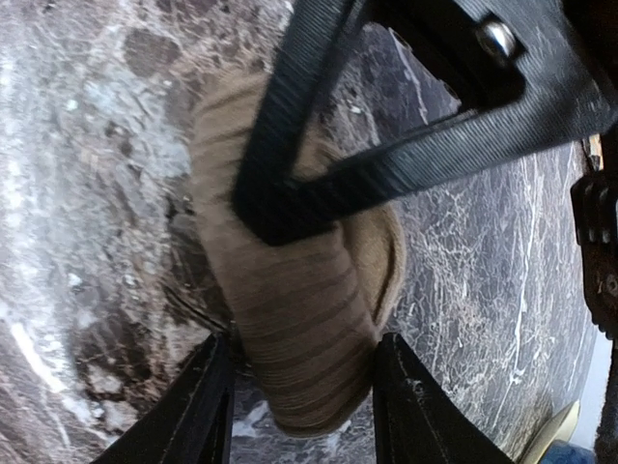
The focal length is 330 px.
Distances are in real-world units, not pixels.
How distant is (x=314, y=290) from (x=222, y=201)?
30 mm

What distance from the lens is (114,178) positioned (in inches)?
3.10

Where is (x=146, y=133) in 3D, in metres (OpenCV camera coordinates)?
(-0.042, -0.027, 0.082)

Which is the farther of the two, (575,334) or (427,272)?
(575,334)

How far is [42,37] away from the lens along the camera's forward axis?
0.207 feet

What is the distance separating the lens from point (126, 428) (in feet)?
0.270

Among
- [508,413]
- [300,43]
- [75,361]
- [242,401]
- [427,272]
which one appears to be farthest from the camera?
[508,413]

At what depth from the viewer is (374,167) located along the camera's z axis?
0.060 m

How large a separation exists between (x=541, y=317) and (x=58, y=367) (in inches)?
12.04

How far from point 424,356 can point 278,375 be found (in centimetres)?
9.5

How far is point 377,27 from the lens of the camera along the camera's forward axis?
0.116 m

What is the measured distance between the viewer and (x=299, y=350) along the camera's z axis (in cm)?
7.5

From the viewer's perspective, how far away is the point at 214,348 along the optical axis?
6.8 cm

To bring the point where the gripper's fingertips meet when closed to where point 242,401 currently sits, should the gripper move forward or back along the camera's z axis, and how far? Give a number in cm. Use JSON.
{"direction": "forward", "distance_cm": 2.0}

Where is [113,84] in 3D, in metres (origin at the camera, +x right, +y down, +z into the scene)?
(-0.051, -0.041, 0.076)

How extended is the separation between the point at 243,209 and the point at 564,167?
0.297 m

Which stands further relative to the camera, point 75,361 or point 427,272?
point 427,272

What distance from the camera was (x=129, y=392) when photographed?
8.3 cm

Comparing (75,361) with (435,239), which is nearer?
(75,361)

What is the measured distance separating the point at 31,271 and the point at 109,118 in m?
0.047

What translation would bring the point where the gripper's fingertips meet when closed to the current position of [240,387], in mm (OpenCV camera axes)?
(-20, 21, 19)

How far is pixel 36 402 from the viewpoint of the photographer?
69 millimetres

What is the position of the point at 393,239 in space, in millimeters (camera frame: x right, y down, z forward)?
(28, 2, 95)

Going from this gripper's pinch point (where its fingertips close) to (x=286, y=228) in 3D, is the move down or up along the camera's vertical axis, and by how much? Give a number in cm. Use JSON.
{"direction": "up", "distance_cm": 3.1}

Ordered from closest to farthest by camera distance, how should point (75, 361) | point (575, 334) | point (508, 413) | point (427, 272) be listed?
1. point (75, 361)
2. point (427, 272)
3. point (508, 413)
4. point (575, 334)

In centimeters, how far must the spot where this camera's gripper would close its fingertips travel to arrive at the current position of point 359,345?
1.4

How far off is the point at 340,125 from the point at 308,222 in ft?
0.184
